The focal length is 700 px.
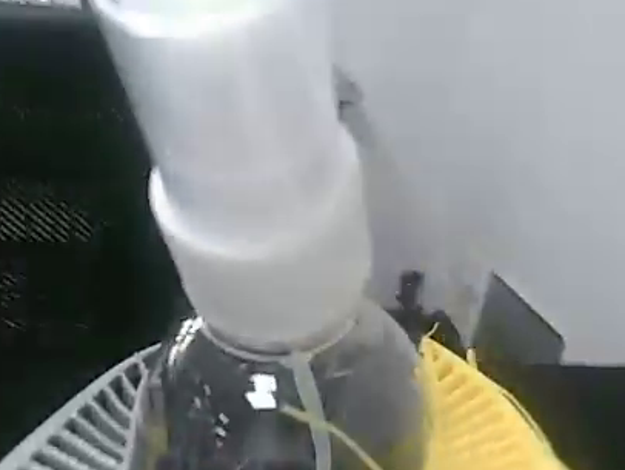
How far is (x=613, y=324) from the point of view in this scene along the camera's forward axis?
107.4cm

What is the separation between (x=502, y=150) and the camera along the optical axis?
4.444 ft

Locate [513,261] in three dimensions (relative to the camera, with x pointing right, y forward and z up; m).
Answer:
(0.376, 1.334, -0.049)

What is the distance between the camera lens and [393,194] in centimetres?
176.3

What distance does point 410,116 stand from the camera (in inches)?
66.06

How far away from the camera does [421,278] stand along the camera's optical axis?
70.83 inches

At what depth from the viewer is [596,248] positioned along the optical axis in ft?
3.601

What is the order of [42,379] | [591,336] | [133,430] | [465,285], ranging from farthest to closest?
1. [465,285]
2. [591,336]
3. [42,379]
4. [133,430]

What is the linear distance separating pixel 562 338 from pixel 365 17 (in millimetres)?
888

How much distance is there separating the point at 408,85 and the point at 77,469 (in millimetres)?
1641

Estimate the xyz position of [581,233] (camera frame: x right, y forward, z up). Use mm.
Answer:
(423, 1131, 3)

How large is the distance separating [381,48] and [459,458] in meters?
1.663

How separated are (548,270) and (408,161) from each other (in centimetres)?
56.7

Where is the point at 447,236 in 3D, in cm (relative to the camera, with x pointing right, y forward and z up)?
(30.9, 162.6, -0.3)

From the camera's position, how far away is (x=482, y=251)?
1.473m

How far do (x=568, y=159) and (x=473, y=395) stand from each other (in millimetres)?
1127

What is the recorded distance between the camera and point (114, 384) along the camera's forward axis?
0.352ft

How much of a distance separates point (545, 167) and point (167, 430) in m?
1.199

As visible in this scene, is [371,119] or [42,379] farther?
[371,119]

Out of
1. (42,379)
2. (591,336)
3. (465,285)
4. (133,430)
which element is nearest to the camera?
(133,430)

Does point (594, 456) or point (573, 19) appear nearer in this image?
point (594, 456)

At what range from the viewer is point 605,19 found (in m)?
1.065

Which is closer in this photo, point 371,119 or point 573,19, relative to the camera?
point 573,19
